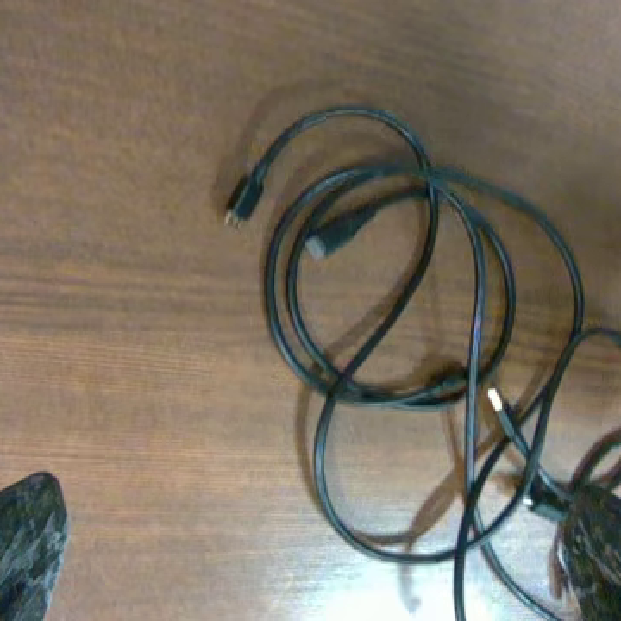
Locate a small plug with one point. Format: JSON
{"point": [237, 211]}
